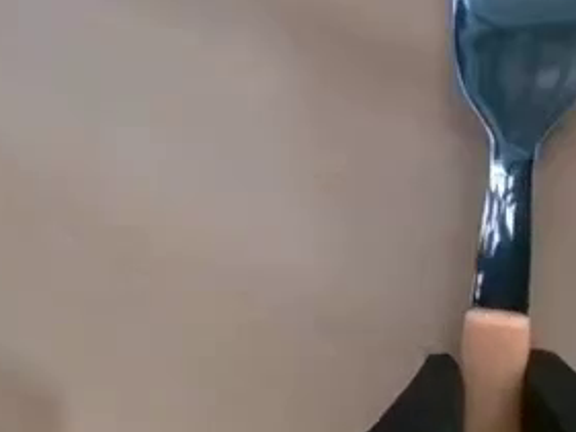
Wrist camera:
1. Say how far the surface at [468, 33] is from the surface at [384, 357].
Roughly 5.8 cm in a straight line.
2. In this picture, how far from the camera is the surface at [468, 33]?
Maybe 9.9 cm.
3. checking depth order, the surface at [490, 347] or the surface at [435, 402] nearer the camera?
The closer one is the surface at [435, 402].
4. In this photo, does the surface at [339, 23] lie less than 8.6 cm from the point the shot was taken from? Reply YES or NO.
NO
5. How far is the surface at [304, 3] from the surface at [490, 347]?
Estimated: 6.6 cm.
6. How far is the surface at [189, 238] from me, looking through this camera?
Looks like 13.4 cm.
7. camera to the surface at [304, 3] distance pls
Close to 11.8 cm.
8. How far does the surface at [384, 357] lie from the point of view of this shot?
It's 12.0 cm away.
